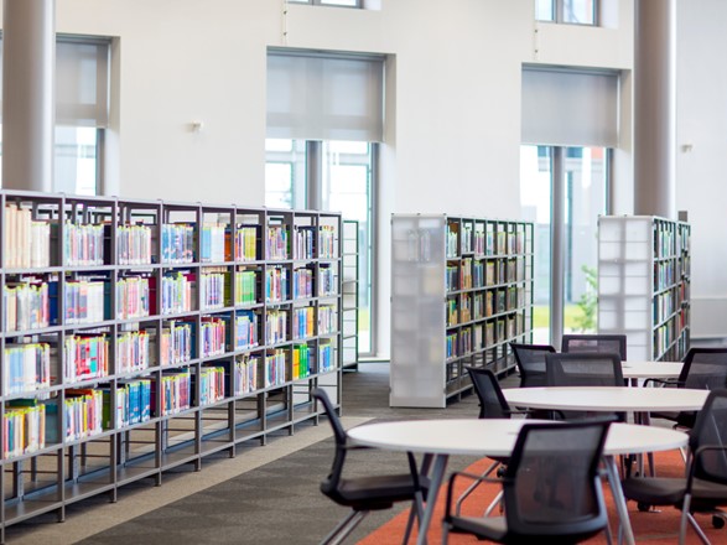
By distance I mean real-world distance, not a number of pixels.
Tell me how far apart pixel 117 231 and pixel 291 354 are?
3.17 m

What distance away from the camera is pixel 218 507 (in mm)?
7378

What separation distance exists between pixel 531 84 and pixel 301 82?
11.9 feet

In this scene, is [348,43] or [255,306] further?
[348,43]

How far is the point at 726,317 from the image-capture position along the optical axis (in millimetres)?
18815

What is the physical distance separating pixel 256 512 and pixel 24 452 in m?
1.48

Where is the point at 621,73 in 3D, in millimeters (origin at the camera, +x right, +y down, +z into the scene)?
(3945, -3044, 18225)

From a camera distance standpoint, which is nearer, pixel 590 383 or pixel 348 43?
pixel 590 383

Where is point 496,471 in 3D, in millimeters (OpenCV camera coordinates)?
(954, 1431, 8585)

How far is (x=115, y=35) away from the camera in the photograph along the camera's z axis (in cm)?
1480

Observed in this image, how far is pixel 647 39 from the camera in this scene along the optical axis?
1584cm

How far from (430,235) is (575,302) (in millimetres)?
7420

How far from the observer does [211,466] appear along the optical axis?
28.9 feet

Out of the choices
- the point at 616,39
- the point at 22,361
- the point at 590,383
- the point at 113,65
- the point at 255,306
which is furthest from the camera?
the point at 616,39

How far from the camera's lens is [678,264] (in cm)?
1509

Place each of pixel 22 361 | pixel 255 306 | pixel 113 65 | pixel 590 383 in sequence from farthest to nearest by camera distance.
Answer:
pixel 113 65 → pixel 255 306 → pixel 590 383 → pixel 22 361

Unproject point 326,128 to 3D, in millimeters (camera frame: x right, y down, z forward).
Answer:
(-513, -1993, 16513)

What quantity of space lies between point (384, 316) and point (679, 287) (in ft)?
13.7

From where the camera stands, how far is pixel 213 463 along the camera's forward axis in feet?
29.2

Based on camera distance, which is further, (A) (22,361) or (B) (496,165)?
(B) (496,165)

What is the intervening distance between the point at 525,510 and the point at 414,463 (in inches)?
36.2

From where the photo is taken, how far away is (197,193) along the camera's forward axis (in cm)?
1518

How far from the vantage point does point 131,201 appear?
24.7 ft
